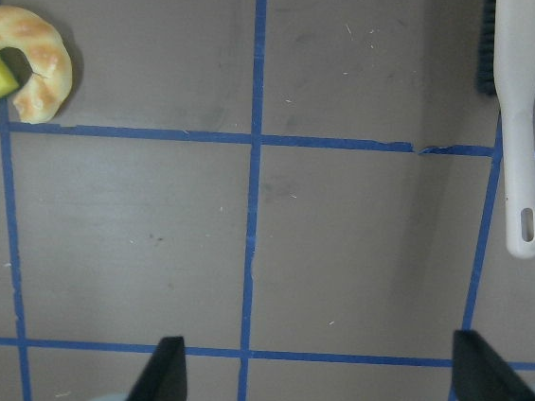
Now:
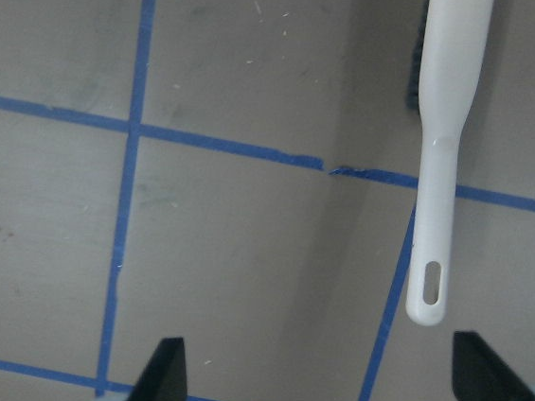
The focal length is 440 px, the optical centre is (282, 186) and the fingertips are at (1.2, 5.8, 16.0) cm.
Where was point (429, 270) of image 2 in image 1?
[524, 215]
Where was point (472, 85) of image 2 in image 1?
out of view
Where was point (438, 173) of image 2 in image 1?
[520, 140]
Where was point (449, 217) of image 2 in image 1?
[533, 173]
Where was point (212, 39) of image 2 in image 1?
[314, 59]
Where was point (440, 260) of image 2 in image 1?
[531, 206]
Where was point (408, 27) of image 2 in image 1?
[472, 29]
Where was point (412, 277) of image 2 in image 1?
[510, 223]
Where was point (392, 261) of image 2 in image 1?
[477, 218]
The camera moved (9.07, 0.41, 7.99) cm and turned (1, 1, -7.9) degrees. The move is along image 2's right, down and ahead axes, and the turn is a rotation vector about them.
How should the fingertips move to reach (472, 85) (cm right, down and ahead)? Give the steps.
Match in image 1: out of view, so can't triangulate
Depth ~ 28.3 cm
Right of the camera = (x - centre x) * depth / focal length = (472 - 282) * 28.3 / 440 = 12.2 cm
Down from the camera = (y - centre y) * depth / focal length = (85 - 186) * 28.3 / 440 = -6.5 cm
From the fingertips = (right, down, depth) - fingertips = (12.2, -6.5, 28.3) - (1.2, 5.8, 16.0) = (11.0, -12.3, 12.3) cm
Between the fingers? no
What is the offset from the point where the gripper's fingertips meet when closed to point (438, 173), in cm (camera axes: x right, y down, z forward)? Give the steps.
Match in image 1: (520, 140)
Lens distortion: small
Corrected for the turn = (520, 140) rotated by (-1, -1, 7.9) degrees = (513, 180)
Parallax in x = 513 - 438 = 75 px
Pixels from centre = 513 - 282 = 231 px
Depth = (focal length * move right - pixels from centre * move ahead) / parallax = (440 * 9.07 - 231 * 7.99) / 75 = (3990.8 - 1845.69) / 75 = 2145.11 / 75 = 28.6 cm
Right of the camera = (x - centre x) * depth / focal length = (438 - 282) * 28.6 / 440 = 10.1 cm
Down from the camera = (y - centre y) * depth / focal length = (173 - 186) * 28.6 / 440 = -0.8 cm
From the fingertips = (right, down, depth) - fingertips = (10.1, -0.8, 28.6) - (1.2, 5.8, 16.0) = (8.9, -6.6, 12.6) cm
Between the fingers? no
